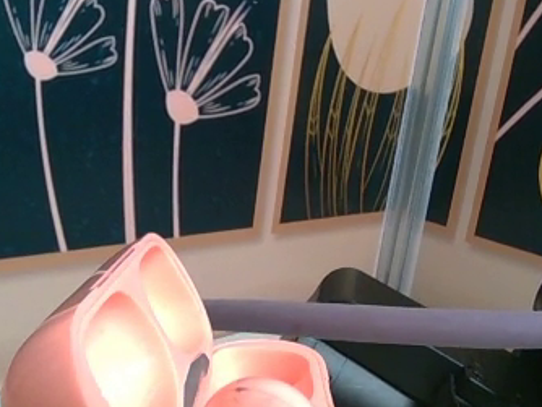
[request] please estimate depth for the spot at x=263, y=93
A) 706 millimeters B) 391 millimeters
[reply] A) 706 millimeters
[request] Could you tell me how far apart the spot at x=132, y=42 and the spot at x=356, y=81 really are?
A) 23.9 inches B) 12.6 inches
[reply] B) 12.6 inches
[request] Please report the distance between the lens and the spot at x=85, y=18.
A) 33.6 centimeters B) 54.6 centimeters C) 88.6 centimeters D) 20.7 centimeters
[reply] B) 54.6 centimeters
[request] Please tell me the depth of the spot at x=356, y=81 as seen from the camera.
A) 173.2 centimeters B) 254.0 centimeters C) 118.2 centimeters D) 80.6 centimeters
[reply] D) 80.6 centimeters
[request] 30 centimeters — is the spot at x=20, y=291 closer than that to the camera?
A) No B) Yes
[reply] A) No
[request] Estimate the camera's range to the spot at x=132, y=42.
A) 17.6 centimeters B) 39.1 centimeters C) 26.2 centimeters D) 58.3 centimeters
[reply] D) 58.3 centimeters
